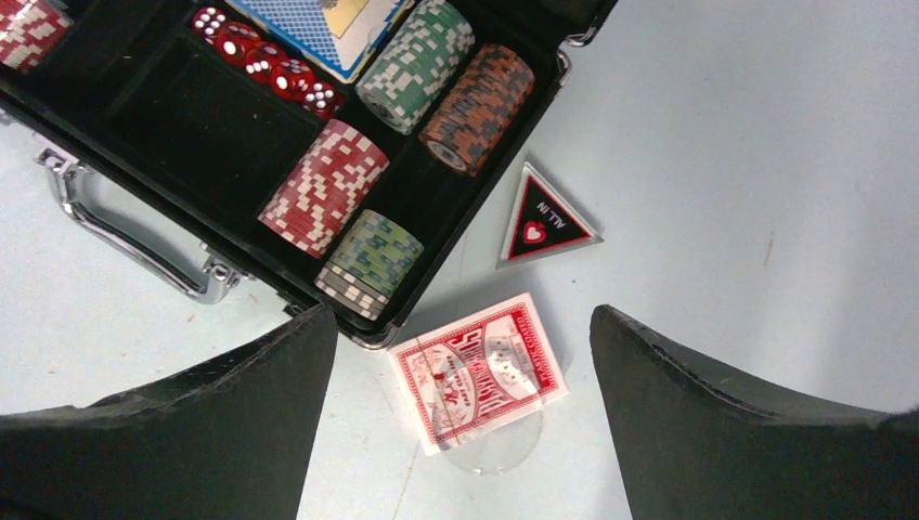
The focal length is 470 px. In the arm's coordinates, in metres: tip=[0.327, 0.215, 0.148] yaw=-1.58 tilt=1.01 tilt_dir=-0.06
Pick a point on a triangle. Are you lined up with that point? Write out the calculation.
Triangle: pixel (549, 230)
Spot straight below the gripper: (445, 317)
Error right in the image ≈ 0.065 m
Error up in the image ≈ 0.055 m
Image right, in the arm's axes = (cos(yaw), sin(yaw)) = (cos(-1.58), sin(-1.58)) = (-0.009, -1.000)
Image up, in the arm's axes = (-sin(yaw), cos(yaw)) = (1.000, -0.009)
Move = error right × image right + error up × image up = 0.065 × (-0.009, -1.000) + 0.055 × (1.000, -0.009) = (0.054, -0.065) m
New position = tip + move = (0.327, 0.215) + (0.054, -0.065) = (0.381, 0.150) m
Length of the move = √(0.054² + (-0.065)²) = 0.085 m
Lined up (within 0.02 m)? 0.085 ≥ 0.02, so no
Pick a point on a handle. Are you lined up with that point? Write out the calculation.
Handle: pixel (65, 168)
Spot straight below the gripper: (445, 317)
Error right in the image ≈ -0.201 m
Error up in the image ≈ 0.078 m
Image right, in the arm's axes = (cos(yaw), sin(yaw)) = (cos(-1.58), sin(-1.58)) = (-0.009, -1.000)
Image up, in the arm's axes = (-sin(yaw), cos(yaw)) = (1.000, -0.009)
Move = error right × image right + error up × image up = -0.201 × (-0.009, -1.000) + 0.078 × (1.000, -0.009) = (0.080, 0.200) m
New position = tip + move = (0.327, 0.215) + (0.080, 0.200) = (0.407, 0.415) m
Length of the move = √(0.080² + 0.200²) = 0.215 m
Lined up (within 0.02 m)? 0.215 ≥ 0.02, so no
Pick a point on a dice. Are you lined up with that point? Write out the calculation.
Dice: pixel (237, 37)
Spot straight below the gripper: (445, 317)
Error right in the image ≈ -0.118 m
Error up in the image ≈ 0.157 m
Image right, in the arm's axes = (cos(yaw), sin(yaw)) = (cos(-1.58), sin(-1.58)) = (-0.009, -1.000)
Image up, in the arm's axes = (-sin(yaw), cos(yaw)) = (1.000, -0.009)
Move = error right × image right + error up × image up = -0.118 × (-0.009, -1.000) + 0.157 × (1.000, -0.009) = (0.158, 0.117) m
New position = tip + move = (0.327, 0.215) + (0.158, 0.117) = (0.485, 0.332) m
Length of the move = √(0.158² + 0.117²) = 0.197 m
Lined up (within 0.02 m)? 0.197 ≥ 0.02, so no
